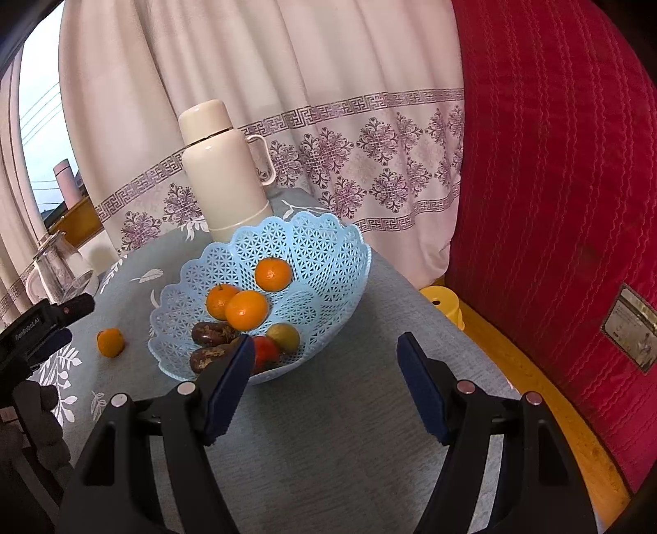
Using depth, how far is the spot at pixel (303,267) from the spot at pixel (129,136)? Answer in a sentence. My estimate is 0.605 m.
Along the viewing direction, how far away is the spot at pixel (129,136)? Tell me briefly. 0.429 m from the camera.
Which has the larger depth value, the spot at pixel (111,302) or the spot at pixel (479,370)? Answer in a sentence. The spot at pixel (111,302), it's more distant.
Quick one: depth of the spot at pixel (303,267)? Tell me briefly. Estimated at 0.282 m.
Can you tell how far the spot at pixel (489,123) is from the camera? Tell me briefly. About 0.648 m from the camera.
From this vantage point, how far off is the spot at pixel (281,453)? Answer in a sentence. It's about 0.129 m away.
